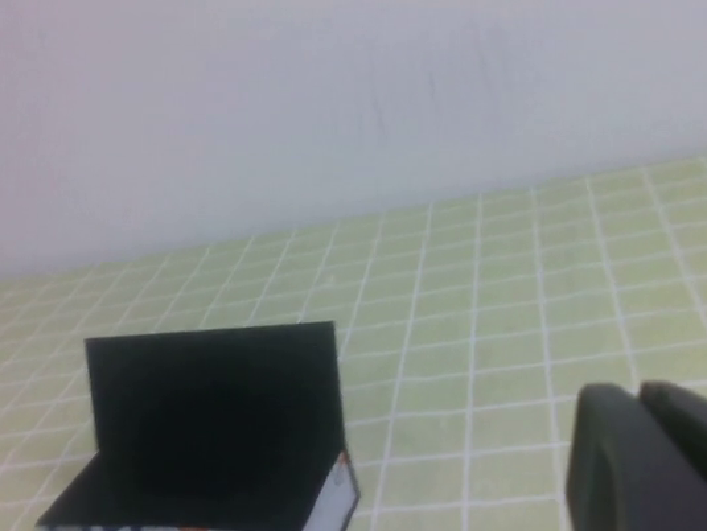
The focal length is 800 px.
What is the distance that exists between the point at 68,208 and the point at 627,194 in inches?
22.22

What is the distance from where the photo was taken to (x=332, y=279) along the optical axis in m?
0.690

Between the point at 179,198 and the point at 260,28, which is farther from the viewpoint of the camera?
the point at 179,198

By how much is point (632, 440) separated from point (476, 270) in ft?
1.782

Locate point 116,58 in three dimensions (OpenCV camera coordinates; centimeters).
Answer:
(-22.6, -19.7, 77.4)

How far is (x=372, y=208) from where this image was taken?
805 mm

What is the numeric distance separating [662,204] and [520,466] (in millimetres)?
320

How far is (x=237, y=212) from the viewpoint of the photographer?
831 millimetres

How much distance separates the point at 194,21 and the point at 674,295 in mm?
479

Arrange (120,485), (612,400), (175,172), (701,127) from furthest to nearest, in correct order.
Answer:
(175,172)
(701,127)
(120,485)
(612,400)

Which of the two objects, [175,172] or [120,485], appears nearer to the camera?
[120,485]

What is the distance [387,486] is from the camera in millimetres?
436

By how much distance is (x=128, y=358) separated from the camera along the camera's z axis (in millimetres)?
463

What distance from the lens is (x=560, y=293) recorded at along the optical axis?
0.569 m

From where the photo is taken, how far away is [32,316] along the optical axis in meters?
0.806

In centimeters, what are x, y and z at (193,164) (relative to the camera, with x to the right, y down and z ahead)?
(-16.2, -10.2, 81.3)

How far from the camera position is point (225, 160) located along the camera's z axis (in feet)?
2.645
